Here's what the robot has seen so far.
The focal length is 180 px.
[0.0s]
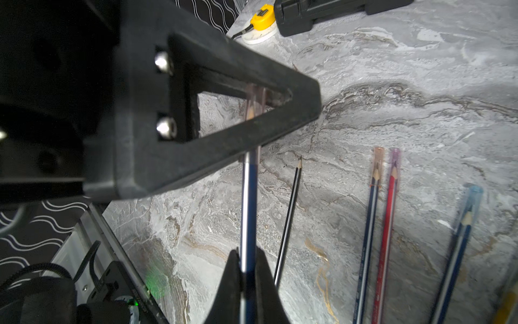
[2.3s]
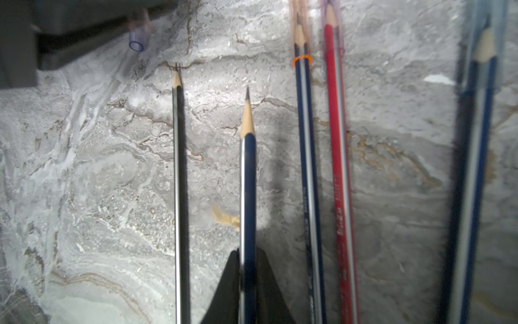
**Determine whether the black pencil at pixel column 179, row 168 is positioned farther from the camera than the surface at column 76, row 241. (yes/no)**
No.

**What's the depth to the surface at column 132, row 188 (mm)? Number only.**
140

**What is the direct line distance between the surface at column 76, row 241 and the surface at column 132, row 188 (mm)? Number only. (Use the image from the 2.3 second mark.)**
79

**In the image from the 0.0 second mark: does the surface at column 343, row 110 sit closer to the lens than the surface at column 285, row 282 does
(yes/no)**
No.

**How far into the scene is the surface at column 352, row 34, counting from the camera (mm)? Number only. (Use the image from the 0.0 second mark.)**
315

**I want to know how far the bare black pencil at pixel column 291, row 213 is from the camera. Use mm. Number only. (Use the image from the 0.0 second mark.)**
222

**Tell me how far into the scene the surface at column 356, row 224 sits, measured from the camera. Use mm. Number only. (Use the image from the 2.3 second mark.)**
83

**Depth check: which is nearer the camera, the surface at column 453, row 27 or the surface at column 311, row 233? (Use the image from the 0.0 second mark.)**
surface at column 311, row 233

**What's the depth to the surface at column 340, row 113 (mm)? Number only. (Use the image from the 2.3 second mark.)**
86

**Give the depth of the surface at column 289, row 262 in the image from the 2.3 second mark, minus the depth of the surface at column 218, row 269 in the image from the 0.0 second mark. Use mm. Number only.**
-144

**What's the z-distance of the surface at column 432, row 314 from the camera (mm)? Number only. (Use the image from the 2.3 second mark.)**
71

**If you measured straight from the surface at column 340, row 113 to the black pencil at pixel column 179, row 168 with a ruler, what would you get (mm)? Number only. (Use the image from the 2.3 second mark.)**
100

